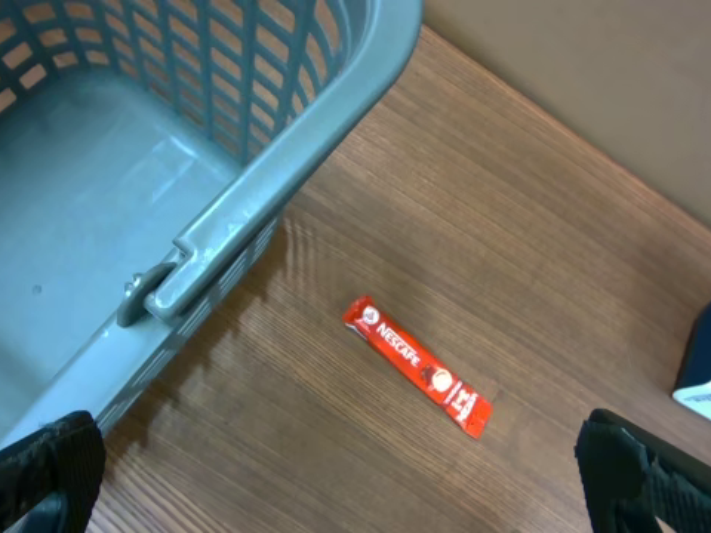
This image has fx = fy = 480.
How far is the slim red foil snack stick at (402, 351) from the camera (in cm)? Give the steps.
Physical size ≈ 15.7 cm
Endpoints: (351, 305), (485, 424)
Apparent size = √((485 − 351)² + (424 − 305)²) = 179 px
Depth = focal length × physical size ÷ apparent size = 480 × 15.7 ÷ 179 = 42.1 cm
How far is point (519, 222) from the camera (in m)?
0.482
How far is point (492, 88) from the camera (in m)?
0.521
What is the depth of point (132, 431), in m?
0.382
